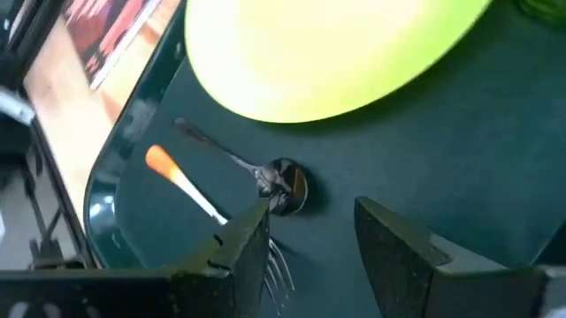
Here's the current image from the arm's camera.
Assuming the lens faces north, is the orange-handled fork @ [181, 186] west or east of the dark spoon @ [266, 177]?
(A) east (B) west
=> (B) west
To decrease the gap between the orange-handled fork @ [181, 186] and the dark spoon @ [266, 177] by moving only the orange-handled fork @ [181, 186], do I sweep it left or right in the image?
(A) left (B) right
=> (B) right
